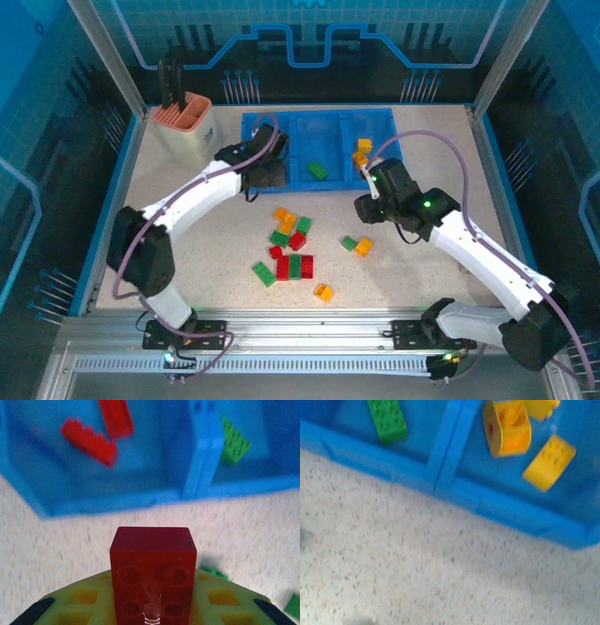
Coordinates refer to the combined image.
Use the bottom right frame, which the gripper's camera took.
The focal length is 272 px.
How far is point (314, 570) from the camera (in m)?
0.275
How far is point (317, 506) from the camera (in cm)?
28.9
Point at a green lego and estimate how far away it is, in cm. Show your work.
Location: (385, 409)
Endpoints: (371, 417), (401, 407)
Size in pixels = √((401 − 371)² + (417 − 407)²) = 32 px
Physical size ≈ 3.4 cm
Distance = focal length × physical size / size in pixels = 272 × 3.4 / 32 = 28.9 cm
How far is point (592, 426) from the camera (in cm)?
30.2
